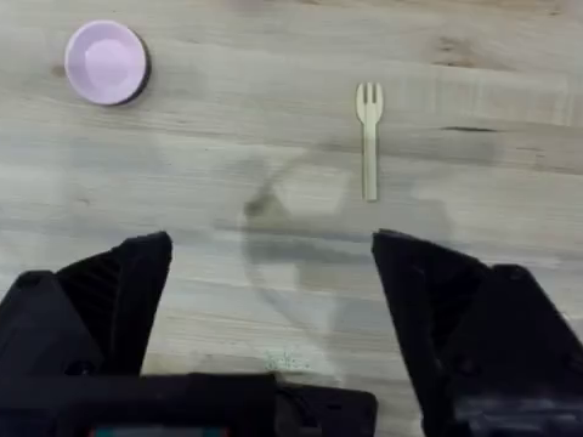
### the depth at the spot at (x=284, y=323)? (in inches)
around 18 in

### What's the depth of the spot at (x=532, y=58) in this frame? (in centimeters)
around 43 cm

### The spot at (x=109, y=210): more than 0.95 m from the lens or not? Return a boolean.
false

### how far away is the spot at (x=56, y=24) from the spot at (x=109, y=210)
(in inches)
around 7 in

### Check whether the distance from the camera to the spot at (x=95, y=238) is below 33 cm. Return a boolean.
false

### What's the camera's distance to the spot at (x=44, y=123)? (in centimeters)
around 43 cm

